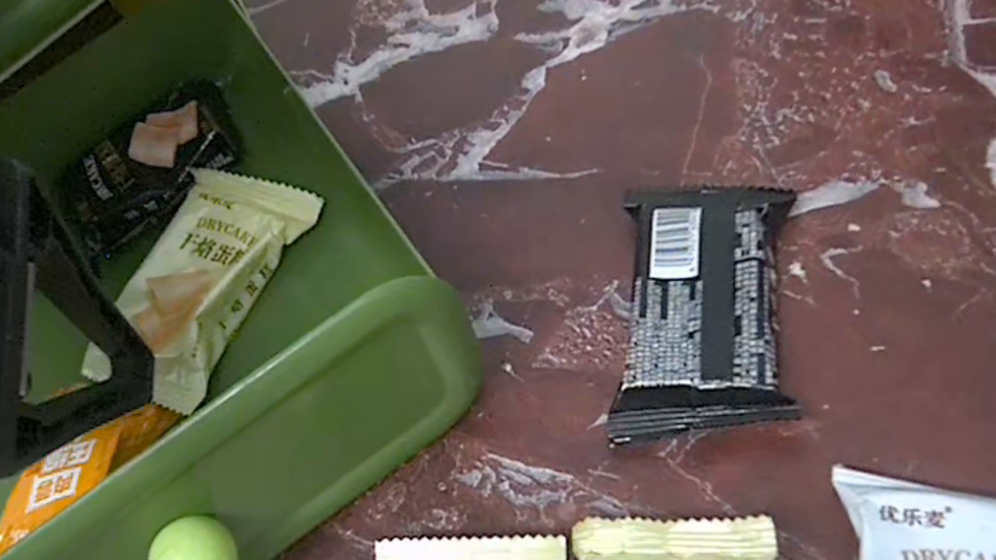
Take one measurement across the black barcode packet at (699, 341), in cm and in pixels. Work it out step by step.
Physical span ~ 7.3 cm
Opposite edges: (696, 188), (702, 427)
Apparent span = sqrt((702 - 696)**2 + (427 - 188)**2) = 239 px
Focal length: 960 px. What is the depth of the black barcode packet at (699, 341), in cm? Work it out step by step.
Distance from the camera = focal length * physical span / apparent span = 960 * 7.3 / 239 = 29.3 cm
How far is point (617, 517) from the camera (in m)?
0.279
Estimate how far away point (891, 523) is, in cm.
24.2
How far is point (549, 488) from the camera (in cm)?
29.0
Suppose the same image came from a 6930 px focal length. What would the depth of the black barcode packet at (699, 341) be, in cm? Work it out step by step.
Distance from the camera = focal length * physical span / apparent span = 6930 * 7.3 / 239 = 211.7 cm
